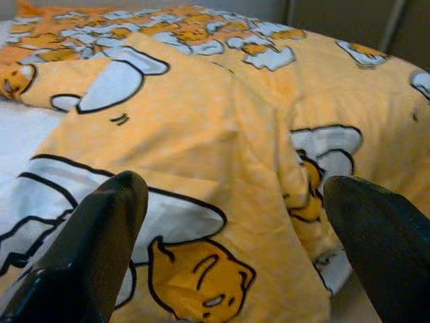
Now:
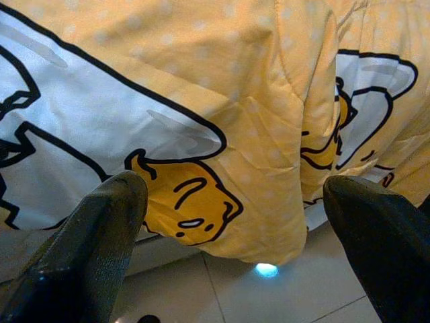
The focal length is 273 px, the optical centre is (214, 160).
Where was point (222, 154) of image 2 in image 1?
[225, 229]
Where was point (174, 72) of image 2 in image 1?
[175, 173]
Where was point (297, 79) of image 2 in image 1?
[266, 157]
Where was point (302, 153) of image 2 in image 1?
[291, 213]
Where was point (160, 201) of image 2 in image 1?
[183, 285]
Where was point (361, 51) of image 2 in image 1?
[311, 128]
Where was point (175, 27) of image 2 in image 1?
[171, 143]
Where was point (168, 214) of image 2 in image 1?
[192, 296]
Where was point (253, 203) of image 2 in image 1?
[263, 266]
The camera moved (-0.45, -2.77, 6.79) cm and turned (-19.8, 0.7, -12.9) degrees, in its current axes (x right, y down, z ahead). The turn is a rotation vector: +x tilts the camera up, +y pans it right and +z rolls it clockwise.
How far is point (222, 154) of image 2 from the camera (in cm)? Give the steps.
Same point in image 1: (225, 229)
Lens distortion: small
With the camera's turn undone = (225, 229) rotated by (19.8, -0.7, 12.9) degrees = (217, 134)
Disparity in y = 134 - 154 = -20 px
Pixels from centre = 134 - 160 = -26 px
Depth = (focal length × move down - pixels from centre × move ahead) / disparity = (273 × (-2.77) - (-26) × 6.79) / (-20) = (-756.21 - (-176.54)) / (-20) = -579.67 / (-20) = 29.0 cm
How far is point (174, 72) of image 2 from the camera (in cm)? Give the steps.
Same point in image 1: (175, 173)
Lens distortion: small
With the camera's turn undone = (175, 173) rotated by (19.8, -0.7, 12.9) degrees = (179, 67)
Disparity in x = 179 - 174 = 5 px, too small to triangulate
Estimated depth ≈ 23.3 cm
